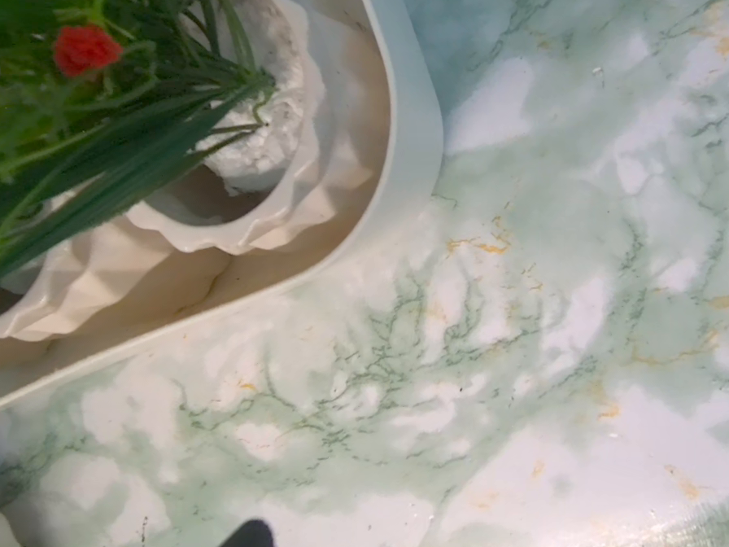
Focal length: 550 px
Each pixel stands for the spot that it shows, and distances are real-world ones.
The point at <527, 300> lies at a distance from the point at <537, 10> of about 0.113 m.
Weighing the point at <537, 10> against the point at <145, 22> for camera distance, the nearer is the point at <145, 22>.
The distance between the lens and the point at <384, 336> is 0.247 m.
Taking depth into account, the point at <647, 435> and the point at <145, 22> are 0.211 m apart.
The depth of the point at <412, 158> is 0.181 m.
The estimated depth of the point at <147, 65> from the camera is 0.140 m.
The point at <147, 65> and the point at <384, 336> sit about 0.142 m from each other.
